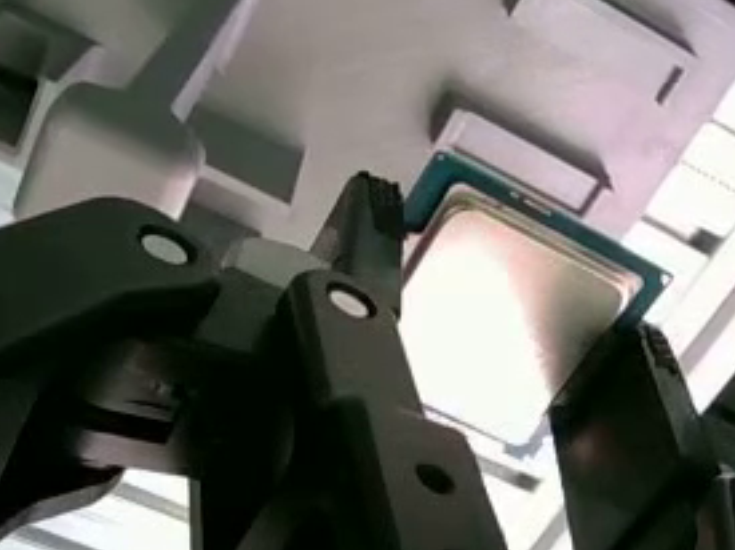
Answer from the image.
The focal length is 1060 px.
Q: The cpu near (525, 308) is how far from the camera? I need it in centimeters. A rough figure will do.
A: 16cm
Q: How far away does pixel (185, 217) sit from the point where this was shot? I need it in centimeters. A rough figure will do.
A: 36cm
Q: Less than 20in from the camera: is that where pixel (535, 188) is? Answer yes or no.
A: yes
